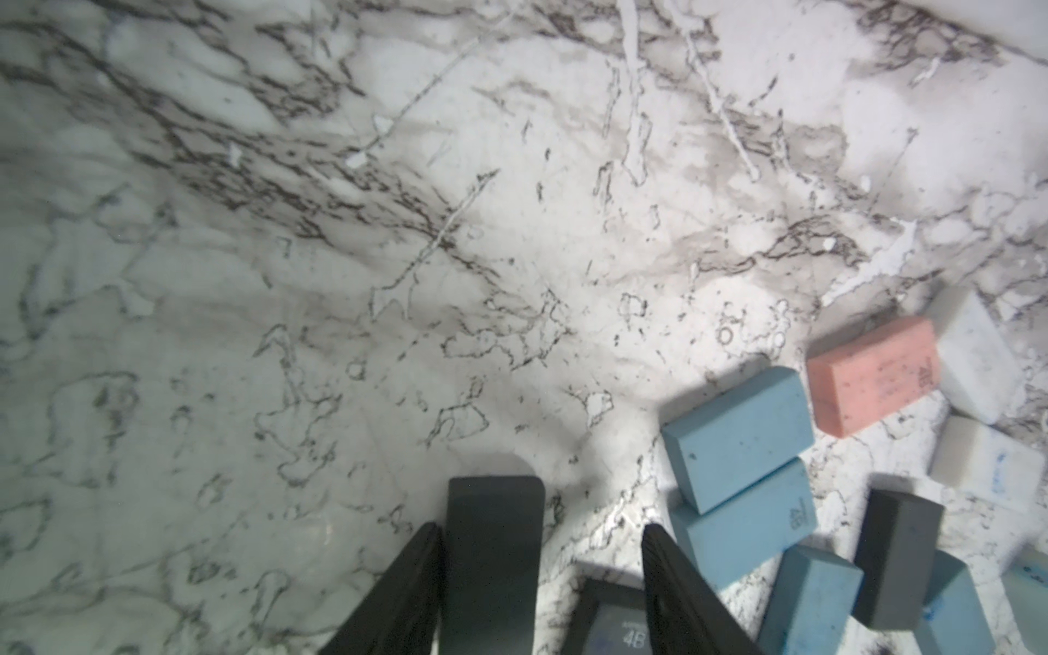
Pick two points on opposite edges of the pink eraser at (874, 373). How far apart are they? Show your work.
Physical size ~ 2.5 cm
Endpoints: (858, 338), (892, 413)
Size in pixels = sqrt((892 - 858)**2 + (413 - 338)**2) = 82 px
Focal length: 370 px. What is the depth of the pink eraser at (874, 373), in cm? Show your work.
Distance = focal length * physical size / size in pixels = 370 * 2.5 / 82 = 11.3 cm
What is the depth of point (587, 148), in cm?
9.0
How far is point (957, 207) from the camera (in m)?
0.12
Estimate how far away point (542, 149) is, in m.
0.09
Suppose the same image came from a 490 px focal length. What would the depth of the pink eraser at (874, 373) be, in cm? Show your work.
Distance = focal length * physical size / size in pixels = 490 * 2.5 / 82 = 14.9 cm
